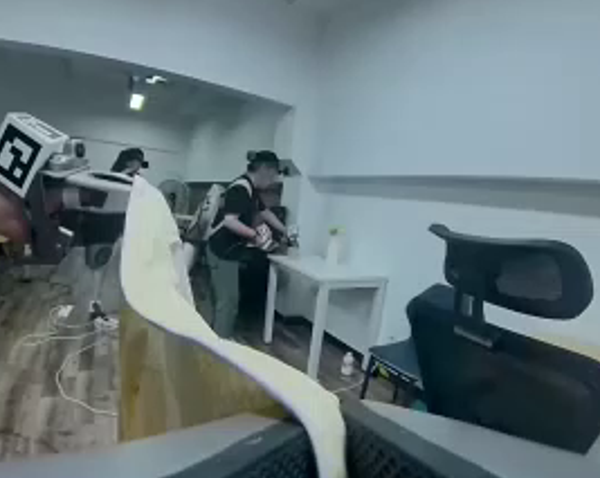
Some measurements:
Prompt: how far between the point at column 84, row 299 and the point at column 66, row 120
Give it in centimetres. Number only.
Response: 365

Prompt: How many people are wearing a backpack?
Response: One person is wearing a backpack.

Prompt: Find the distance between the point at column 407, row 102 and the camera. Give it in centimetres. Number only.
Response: 224

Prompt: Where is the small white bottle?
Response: The small white bottle is on the floor near the white table.

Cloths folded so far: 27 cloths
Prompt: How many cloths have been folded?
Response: 27 cloths

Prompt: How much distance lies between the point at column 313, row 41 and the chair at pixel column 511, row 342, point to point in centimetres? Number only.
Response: 352

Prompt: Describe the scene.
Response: This is a room with pale walls and a wood-look floor, where a person in a dark cap and dark shirt stands at a white table. A black office chair is on the right, and a long pale cloth-like strip hangs in the foreground. Cables lie on the floor to the left, and another person is partly visible in the background.

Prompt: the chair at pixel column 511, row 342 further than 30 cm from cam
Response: yes

